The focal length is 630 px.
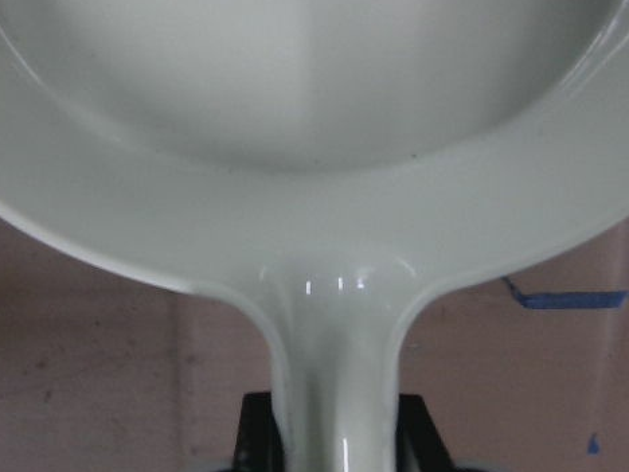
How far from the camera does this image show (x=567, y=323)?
1.204 ft

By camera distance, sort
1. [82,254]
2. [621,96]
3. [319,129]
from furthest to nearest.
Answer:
1. [319,129]
2. [621,96]
3. [82,254]

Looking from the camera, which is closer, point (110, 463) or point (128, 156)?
point (128, 156)

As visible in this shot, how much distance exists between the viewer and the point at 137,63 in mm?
183

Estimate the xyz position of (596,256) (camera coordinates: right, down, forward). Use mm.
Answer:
(156, 11, 355)

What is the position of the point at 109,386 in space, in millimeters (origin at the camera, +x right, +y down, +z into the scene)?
(-118, 86, 358)

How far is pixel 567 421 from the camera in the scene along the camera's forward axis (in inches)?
15.22

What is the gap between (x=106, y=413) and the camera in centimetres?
36.4

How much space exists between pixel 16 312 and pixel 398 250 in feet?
0.857

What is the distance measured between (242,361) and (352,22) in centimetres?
22.7

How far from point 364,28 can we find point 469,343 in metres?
0.231

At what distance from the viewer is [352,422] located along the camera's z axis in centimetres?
14.7

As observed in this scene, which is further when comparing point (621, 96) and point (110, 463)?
point (110, 463)

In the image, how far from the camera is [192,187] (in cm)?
18.4

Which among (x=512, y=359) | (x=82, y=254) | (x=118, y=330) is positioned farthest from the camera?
(x=512, y=359)

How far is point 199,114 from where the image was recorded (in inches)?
7.45

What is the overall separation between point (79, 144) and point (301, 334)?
0.085m

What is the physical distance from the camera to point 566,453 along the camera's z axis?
394mm

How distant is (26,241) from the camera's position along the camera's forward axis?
33.0cm

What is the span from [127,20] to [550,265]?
26.8 centimetres

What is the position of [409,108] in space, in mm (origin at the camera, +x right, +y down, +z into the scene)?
(29, -39, 192)

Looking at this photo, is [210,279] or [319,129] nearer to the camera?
[210,279]
